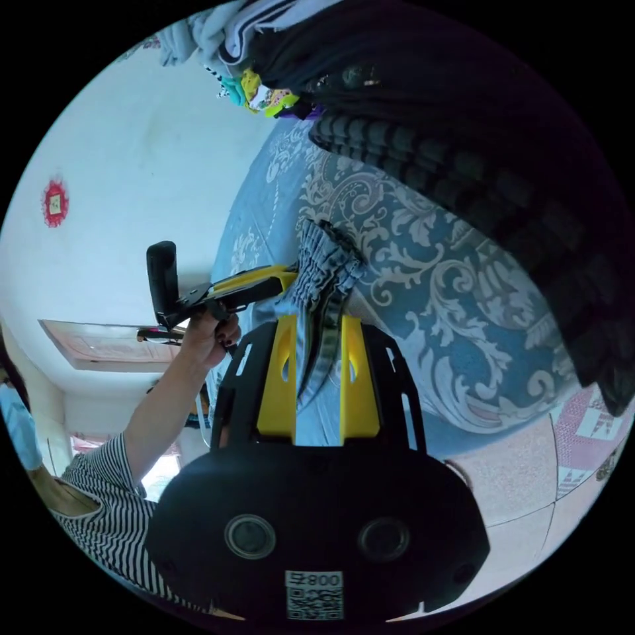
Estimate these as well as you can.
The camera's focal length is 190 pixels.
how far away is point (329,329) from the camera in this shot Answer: 0.21 m
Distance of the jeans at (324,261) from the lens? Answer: 0.19 m
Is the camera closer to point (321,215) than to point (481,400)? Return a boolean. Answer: False
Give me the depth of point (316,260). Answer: 0.19 m
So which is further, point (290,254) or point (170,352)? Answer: Point (170,352)
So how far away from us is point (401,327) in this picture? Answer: 0.16 m
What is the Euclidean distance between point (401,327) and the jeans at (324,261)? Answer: 0.10 m
